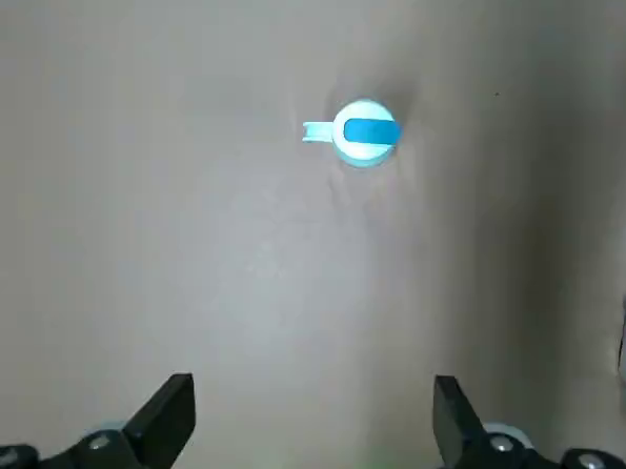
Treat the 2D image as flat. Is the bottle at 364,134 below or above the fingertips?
Above.
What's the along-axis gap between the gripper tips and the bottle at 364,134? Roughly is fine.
Approx. 249 mm.
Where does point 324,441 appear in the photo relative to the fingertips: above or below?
Below.
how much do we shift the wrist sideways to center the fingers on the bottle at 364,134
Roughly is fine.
29 mm to the right.
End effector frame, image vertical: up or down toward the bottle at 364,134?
Up.
